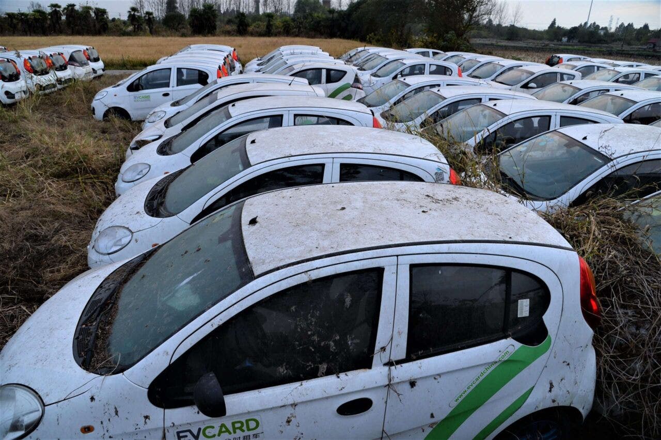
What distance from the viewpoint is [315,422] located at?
2158mm

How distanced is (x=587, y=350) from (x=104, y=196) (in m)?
6.11

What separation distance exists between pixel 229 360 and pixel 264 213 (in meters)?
0.90

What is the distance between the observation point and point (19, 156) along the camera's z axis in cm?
747

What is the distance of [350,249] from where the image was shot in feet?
7.39

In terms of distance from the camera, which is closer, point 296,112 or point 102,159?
point 296,112

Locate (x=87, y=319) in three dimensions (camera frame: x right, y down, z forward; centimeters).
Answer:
(-138, 56, 262)

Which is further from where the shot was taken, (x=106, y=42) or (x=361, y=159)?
(x=106, y=42)

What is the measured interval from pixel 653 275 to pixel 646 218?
2.46 ft

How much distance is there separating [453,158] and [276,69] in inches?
394

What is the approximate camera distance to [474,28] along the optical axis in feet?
104

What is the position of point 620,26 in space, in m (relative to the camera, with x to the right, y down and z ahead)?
(41.32, -27.56, 65.81)

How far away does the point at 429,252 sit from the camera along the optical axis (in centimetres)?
227

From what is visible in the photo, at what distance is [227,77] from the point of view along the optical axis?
934 cm

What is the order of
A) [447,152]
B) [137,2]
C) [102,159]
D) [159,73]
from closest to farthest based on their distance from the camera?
[447,152] → [102,159] → [159,73] → [137,2]

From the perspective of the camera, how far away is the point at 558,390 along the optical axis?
2.49 meters

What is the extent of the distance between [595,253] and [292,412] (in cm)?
260

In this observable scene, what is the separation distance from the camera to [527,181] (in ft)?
16.5

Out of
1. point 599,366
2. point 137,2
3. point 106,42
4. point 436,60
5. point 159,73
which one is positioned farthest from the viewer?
point 137,2

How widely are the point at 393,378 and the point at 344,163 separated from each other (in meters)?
2.40

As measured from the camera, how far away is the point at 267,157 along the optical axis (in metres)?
4.25

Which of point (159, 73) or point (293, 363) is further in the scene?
point (159, 73)

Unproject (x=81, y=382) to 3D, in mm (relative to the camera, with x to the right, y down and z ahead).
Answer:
(-1168, 763, 2164)
